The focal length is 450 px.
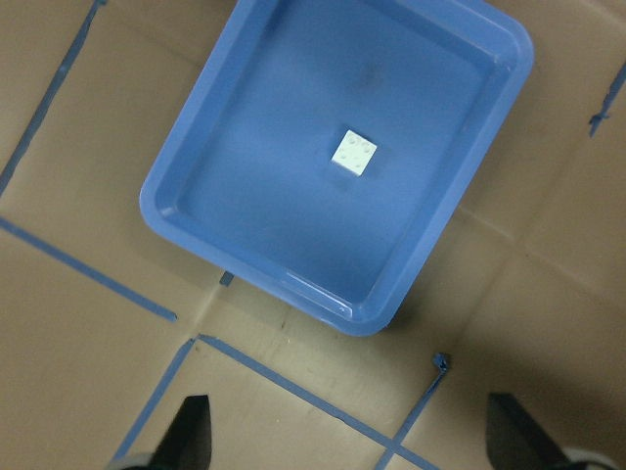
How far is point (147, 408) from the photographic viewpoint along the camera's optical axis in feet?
1.529

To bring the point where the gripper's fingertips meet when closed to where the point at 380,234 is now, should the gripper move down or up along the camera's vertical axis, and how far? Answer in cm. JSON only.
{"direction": "up", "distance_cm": 6.0}

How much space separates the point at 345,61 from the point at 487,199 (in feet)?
0.641

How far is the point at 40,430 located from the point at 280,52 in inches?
17.86

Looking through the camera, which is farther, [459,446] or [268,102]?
[459,446]

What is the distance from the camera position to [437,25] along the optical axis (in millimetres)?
439

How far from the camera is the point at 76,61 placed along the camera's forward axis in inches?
17.25

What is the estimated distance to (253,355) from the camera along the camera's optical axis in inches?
18.23

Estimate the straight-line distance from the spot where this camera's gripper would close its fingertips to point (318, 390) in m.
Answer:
0.323

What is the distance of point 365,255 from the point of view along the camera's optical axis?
455 mm

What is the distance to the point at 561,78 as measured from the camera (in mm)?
446

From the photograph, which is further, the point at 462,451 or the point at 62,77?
the point at 462,451

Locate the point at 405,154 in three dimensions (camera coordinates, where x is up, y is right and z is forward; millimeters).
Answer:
(82, 89, 448)

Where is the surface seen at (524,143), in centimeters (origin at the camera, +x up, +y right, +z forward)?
(9.3, 20.8, 45.0)

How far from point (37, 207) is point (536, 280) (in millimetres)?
505

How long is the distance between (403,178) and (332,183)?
0.071m

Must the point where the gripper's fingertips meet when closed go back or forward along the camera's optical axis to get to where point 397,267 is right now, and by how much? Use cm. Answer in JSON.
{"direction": "forward", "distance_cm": 28.0}

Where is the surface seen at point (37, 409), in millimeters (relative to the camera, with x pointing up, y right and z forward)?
(-178, -285, 464)

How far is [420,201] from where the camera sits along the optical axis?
452 millimetres

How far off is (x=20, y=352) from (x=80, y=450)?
0.389 ft

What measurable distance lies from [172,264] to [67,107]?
0.184m

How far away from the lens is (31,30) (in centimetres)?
43.6

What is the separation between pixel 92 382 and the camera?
46.3 centimetres

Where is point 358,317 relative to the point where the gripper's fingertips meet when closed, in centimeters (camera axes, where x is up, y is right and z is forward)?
(-2.1, 2.9, 27.8)
